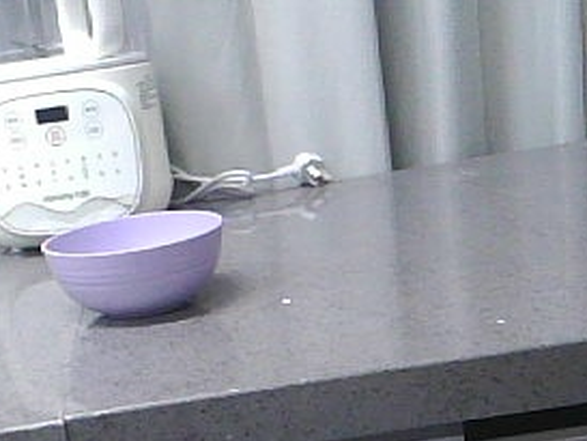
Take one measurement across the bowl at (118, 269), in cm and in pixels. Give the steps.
True size: about 11.5 cm
Endpoints: (59, 281), (220, 249)
Apparent size = sqrt((220 - 59)^2 + (281 - 249)^2) = 164 px
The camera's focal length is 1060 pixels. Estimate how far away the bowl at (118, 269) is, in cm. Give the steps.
Depth = focal length * true size / apparent size = 1060 * 11.5 / 164 = 74.3 cm
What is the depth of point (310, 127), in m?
1.19
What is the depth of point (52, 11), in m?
1.03
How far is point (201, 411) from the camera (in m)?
0.59
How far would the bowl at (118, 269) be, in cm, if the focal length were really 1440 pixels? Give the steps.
Depth = focal length * true size / apparent size = 1440 * 11.5 / 164 = 101.0 cm
